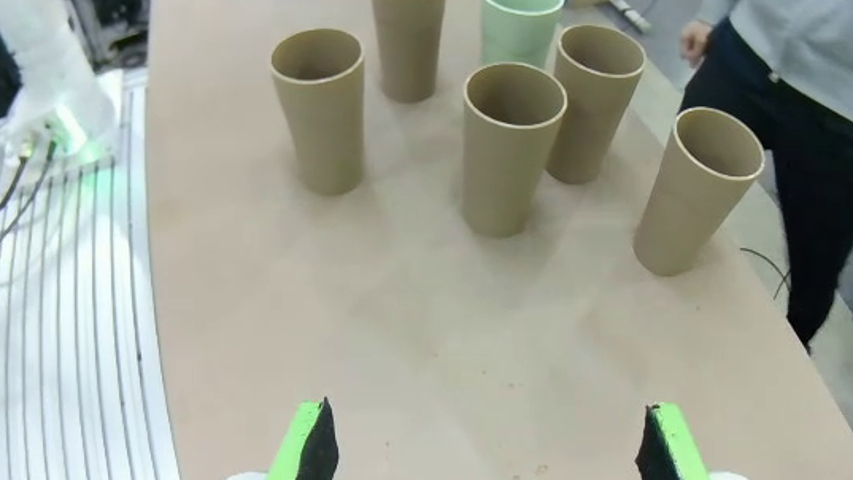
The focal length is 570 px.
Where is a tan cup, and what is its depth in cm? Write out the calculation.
Position in the image: (318, 62)
Endpoints: (283, 112), (361, 112)
Size in pixels = 361 - 283 = 78 px
Physical size ≈ 7.3 cm
Depth = focal length * physical size / size in pixels = 570 * 7.3 / 78 = 53.3 cm
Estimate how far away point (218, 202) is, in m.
0.592
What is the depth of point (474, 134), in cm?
47.3
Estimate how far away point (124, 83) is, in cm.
92.7
